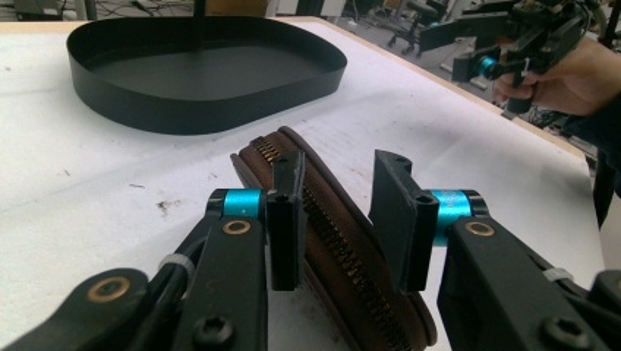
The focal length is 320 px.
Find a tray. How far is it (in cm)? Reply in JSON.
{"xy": [205, 110], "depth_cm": 23.5}
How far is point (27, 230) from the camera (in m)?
0.152
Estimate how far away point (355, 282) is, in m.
0.105
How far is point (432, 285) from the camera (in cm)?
19.9
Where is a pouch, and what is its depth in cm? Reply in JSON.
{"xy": [352, 256], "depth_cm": 11.1}
